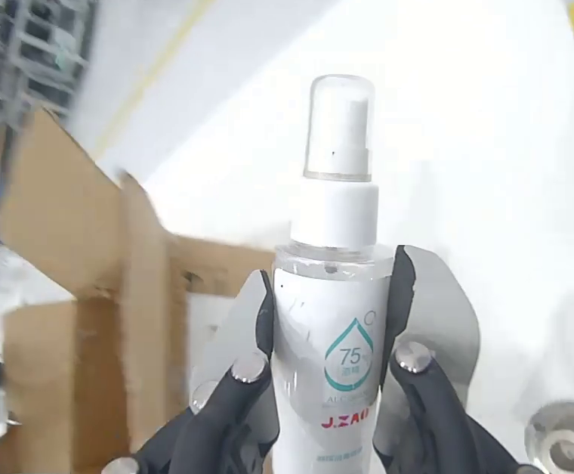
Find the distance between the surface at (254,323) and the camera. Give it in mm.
101

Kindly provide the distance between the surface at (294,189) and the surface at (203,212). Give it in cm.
22.2

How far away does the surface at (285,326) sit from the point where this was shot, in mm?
107

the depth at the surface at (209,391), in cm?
8.2

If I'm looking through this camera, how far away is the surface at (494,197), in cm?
25.4

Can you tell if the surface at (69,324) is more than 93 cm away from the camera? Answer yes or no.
no

